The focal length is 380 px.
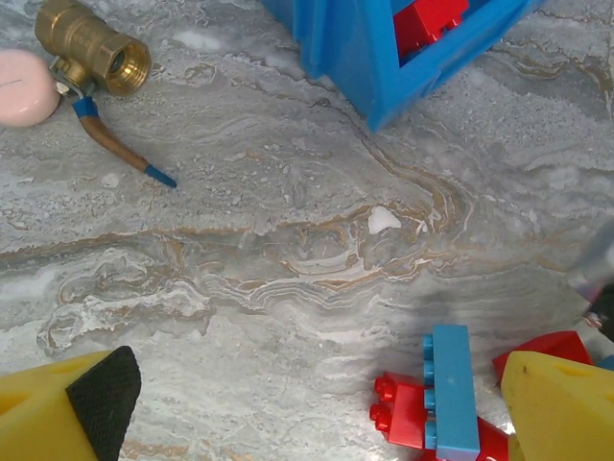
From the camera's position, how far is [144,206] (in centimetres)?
24.3

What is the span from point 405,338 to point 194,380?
0.133 m

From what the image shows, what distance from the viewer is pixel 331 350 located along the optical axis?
23.5 cm

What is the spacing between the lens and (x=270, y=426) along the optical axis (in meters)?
0.226

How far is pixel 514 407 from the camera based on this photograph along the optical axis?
88 mm

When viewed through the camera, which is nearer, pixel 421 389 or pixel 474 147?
pixel 421 389

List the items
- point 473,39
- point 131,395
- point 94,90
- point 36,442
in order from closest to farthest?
point 36,442 → point 131,395 → point 473,39 → point 94,90

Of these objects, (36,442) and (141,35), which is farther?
(141,35)

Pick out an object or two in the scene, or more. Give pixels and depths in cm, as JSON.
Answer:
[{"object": "red brick", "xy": [542, 344], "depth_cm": 22.6}, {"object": "blue bin", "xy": [366, 67], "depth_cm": 19.5}]

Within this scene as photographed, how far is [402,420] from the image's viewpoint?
20.1 cm

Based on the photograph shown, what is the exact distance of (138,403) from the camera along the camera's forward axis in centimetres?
22.4

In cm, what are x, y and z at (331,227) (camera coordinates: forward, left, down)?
(24.7, -1.3, -0.3)

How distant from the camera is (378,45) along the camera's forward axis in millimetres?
174

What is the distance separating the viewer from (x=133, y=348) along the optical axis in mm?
229

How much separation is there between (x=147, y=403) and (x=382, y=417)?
5.48 inches

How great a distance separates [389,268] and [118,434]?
0.186 meters

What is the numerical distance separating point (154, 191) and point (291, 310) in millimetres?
117

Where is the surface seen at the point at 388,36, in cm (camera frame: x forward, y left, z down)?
(17.3, -3.5, -9.0)
